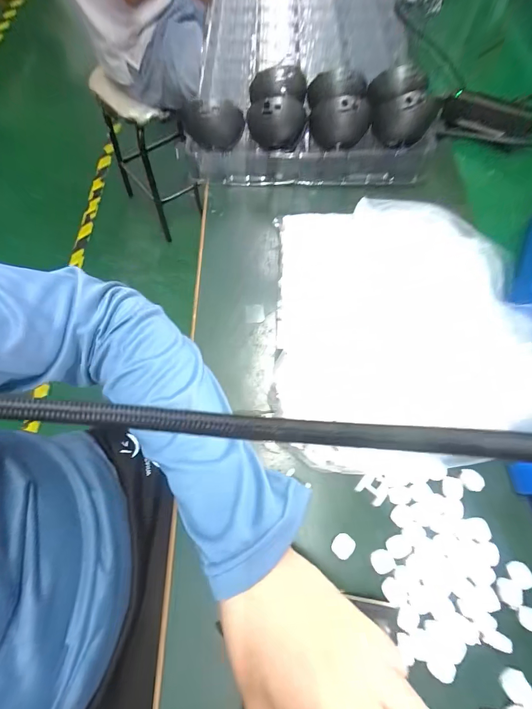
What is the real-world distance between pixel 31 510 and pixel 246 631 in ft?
0.72

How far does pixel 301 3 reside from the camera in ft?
1.83

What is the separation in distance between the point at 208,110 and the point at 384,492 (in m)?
0.43

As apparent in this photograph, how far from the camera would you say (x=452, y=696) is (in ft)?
0.70

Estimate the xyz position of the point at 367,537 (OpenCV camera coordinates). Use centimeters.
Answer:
(8.2, 14.8, 25.1)

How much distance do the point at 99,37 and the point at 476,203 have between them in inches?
44.01

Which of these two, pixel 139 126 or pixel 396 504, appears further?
pixel 139 126

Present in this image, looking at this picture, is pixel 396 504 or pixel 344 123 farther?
pixel 344 123

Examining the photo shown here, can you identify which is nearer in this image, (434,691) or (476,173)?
(434,691)

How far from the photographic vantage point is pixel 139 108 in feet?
3.39

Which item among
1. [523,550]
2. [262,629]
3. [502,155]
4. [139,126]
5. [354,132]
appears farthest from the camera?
[139,126]

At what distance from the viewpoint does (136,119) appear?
103.9 cm

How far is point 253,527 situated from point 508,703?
217 mm

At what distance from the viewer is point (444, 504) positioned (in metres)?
0.26

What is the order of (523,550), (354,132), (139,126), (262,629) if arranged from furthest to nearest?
(139,126) → (354,132) → (523,550) → (262,629)

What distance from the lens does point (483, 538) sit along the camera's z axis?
25.0 centimetres

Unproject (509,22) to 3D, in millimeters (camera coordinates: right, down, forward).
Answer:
(708, -963, 901)

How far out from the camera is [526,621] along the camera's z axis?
0.754ft

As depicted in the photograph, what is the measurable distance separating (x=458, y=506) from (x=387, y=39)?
648 mm

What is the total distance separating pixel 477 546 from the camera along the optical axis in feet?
0.81

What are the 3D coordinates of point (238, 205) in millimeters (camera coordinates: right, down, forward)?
(-39, -209, 436)

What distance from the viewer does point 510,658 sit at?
0.733 ft

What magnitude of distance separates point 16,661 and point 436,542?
34.1cm
